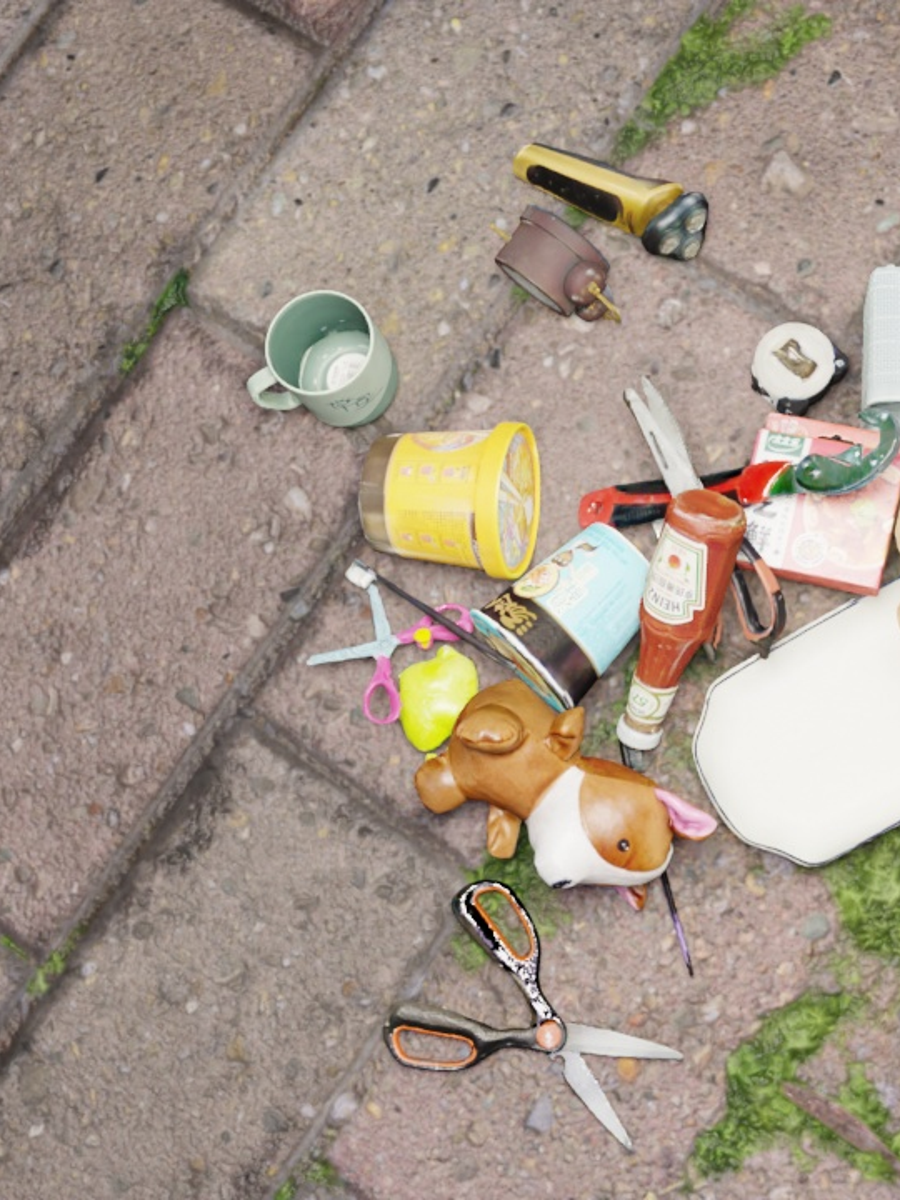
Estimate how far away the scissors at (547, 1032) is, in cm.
114.6
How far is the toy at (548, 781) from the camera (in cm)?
111.1
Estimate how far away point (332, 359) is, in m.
1.156
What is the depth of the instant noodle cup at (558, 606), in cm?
115.4
